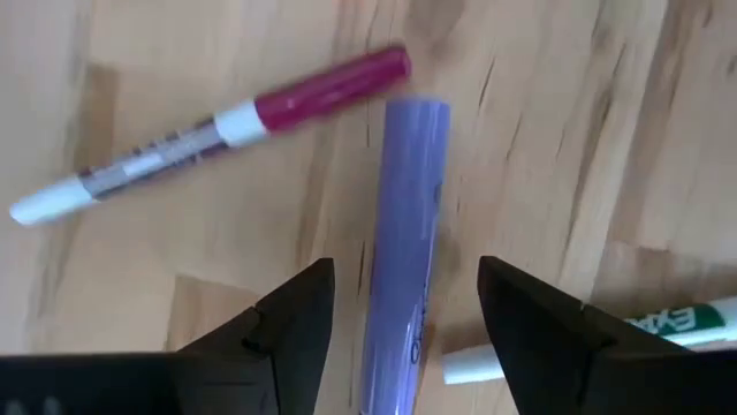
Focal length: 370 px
[INFO] Cam-frame gripper up/down to face the green-capped white marker near (697, 324): down
[INFO] TCP vertical move in camera frame for the purple marker near (418, 117): up
[INFO] the green-capped white marker near (697, 324) z distance from camera: 10.3 centimetres
